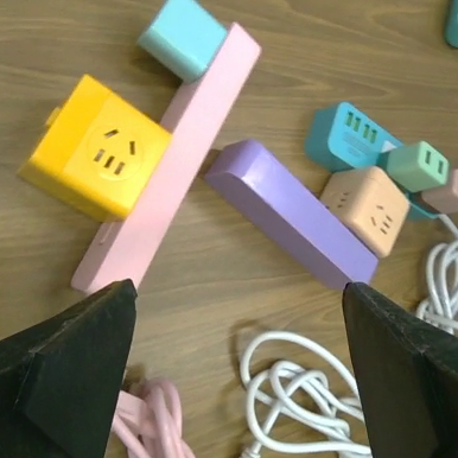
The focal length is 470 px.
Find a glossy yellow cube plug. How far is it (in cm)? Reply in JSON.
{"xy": [96, 156], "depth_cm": 24.9}
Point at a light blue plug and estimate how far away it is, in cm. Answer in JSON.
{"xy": [184, 36], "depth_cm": 28.8}
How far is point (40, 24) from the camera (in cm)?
28.7
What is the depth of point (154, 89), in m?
0.329
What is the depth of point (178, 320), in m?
0.341
